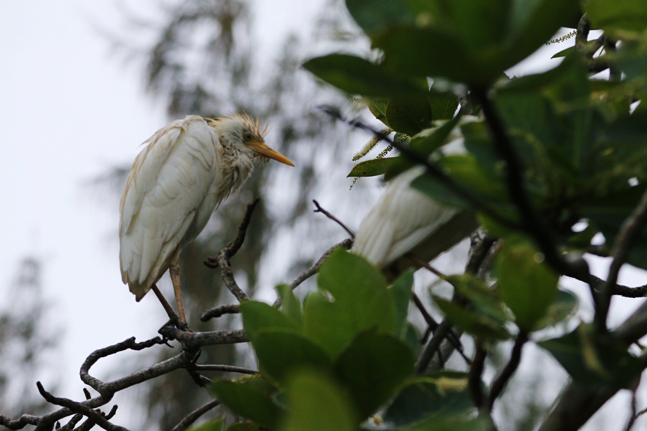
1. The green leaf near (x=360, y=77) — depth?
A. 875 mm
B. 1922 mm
A
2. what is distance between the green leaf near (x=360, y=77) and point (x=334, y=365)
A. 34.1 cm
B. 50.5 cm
A
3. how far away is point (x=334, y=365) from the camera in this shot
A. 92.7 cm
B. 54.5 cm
A
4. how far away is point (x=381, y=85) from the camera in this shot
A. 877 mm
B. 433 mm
A
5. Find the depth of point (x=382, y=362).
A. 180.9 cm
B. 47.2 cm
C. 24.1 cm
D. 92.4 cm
D
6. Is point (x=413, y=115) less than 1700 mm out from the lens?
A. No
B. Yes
B
